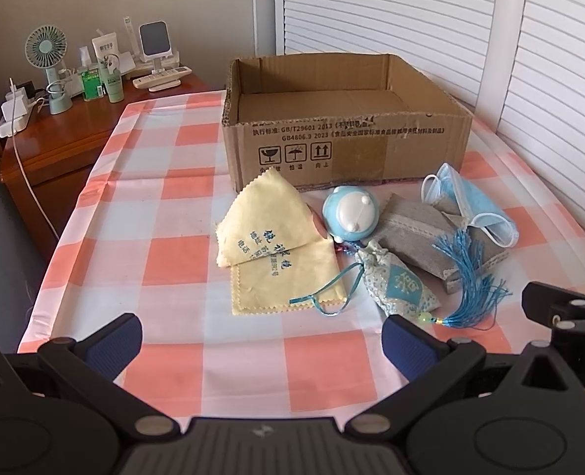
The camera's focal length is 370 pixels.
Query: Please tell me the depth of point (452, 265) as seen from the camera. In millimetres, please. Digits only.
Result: 270
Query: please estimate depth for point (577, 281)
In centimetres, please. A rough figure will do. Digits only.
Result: 27
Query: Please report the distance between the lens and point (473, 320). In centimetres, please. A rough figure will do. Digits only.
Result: 25
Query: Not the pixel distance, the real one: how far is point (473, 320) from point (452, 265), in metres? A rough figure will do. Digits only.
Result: 0.05
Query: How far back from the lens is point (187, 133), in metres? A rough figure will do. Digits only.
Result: 0.46
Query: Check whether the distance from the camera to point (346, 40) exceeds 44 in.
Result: No.
